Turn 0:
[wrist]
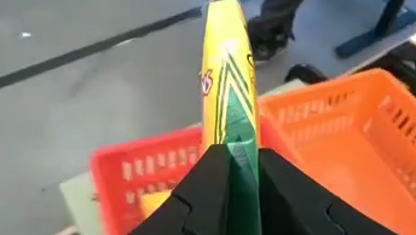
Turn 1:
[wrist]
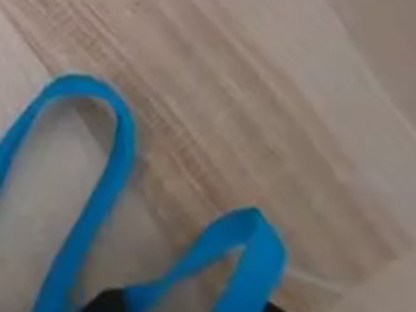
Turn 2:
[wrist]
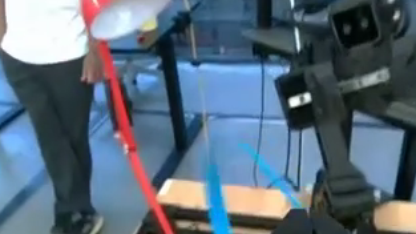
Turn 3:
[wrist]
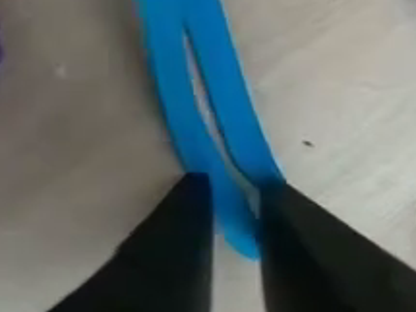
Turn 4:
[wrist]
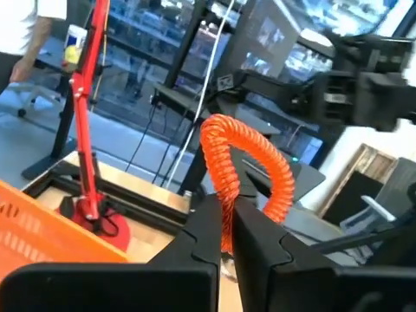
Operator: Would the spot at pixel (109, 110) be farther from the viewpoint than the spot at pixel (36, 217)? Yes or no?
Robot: yes
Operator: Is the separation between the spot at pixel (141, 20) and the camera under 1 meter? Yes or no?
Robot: no
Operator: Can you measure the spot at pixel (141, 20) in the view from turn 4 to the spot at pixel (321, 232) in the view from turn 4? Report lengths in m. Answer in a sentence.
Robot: The spot at pixel (141, 20) in the view from turn 4 and the spot at pixel (321, 232) in the view from turn 4 sit about 2.57 meters from each other.
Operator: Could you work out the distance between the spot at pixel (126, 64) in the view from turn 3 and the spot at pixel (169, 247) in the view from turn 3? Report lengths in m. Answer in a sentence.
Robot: The distance separating the spot at pixel (126, 64) in the view from turn 3 and the spot at pixel (169, 247) in the view from turn 3 is roughly 0.03 meters.
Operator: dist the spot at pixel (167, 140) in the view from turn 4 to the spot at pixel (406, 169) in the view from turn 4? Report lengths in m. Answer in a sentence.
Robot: Measured point to point, the spot at pixel (167, 140) in the view from turn 4 and the spot at pixel (406, 169) in the view from turn 4 are 1.95 meters apart.
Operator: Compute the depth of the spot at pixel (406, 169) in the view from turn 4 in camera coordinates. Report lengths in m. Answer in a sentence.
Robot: The estimated depth of the spot at pixel (406, 169) in the view from turn 4 from the camera is 1.89 meters.
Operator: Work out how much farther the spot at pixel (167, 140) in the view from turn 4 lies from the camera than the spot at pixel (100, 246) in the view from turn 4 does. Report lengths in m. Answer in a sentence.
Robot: The spot at pixel (167, 140) in the view from turn 4 is more remote from the camera than the spot at pixel (100, 246) in the view from turn 4 by 2.56 meters.
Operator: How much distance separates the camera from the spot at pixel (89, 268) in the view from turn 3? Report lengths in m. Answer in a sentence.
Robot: In camera coordinates, the spot at pixel (89, 268) in the view from turn 3 has a depth of 0.10 meters.
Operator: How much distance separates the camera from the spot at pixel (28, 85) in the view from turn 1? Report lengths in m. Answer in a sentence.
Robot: The depth at the spot at pixel (28, 85) in the view from turn 1 is 0.11 meters.
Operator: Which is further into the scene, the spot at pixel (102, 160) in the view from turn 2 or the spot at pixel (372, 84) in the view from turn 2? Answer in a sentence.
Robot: When the spot at pixel (102, 160) in the view from turn 2 and the spot at pixel (372, 84) in the view from turn 2 are compared by camera distance, the farther is the spot at pixel (102, 160) in the view from turn 2.
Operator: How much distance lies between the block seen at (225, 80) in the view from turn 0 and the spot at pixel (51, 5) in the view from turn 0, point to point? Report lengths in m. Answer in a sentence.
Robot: distance from the block seen at (225, 80) in the view from turn 0 to the spot at pixel (51, 5) in the view from turn 0 is roughly 2.22 meters
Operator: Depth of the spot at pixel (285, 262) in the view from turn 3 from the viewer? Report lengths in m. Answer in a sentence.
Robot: The distance between the lens and the spot at pixel (285, 262) in the view from turn 3 is 0.09 meters.
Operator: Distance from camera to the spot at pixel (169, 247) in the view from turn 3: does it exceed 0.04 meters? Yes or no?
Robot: yes
